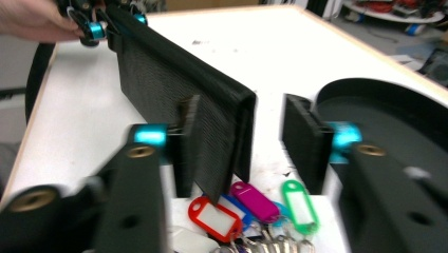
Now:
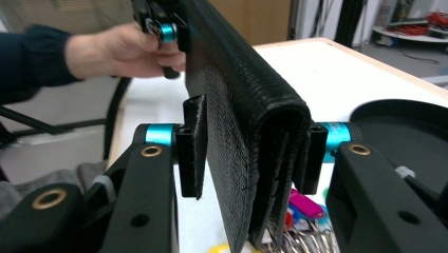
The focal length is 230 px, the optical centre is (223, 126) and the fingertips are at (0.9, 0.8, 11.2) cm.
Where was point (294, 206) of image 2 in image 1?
[245, 207]
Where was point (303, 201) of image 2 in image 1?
[257, 201]
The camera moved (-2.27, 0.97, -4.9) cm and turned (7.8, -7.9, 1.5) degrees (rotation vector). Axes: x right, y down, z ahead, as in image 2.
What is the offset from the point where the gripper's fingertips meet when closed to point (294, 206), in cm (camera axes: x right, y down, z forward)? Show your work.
In image 1: (245, 207)
Lens distortion: small
Without the rotation = (245, 207) rotated by (-7.8, 7.9, -1.5) degrees = (283, 246)
Disparity in y = 246 - 206 = 40 px
Pixels from centre = 246 - 126 = 120 px
Depth = (focal length · move down - pixels from centre · move ahead) / disparity = (230 · 0.97 - 120 · (-4.9)) / 40 = (223.1 - (-588)) / 40 = 811.1 / 40 = 20.3 cm
Right of the camera = (x - centre x) · depth / focal length = (294 - 223) · 20.3 / 230 = 6.3 cm
Down from the camera = (y - centre y) · depth / focal length = (206 - 126) · 20.3 / 230 = 7.1 cm
From the fingertips = (right, down, depth) - fingertips = (6.3, 7.1, 20.3) - (0.9, 0.8, 11.2) = (5.4, 6.3, 9.1) cm
Would the fingertips close on that exact spot? no
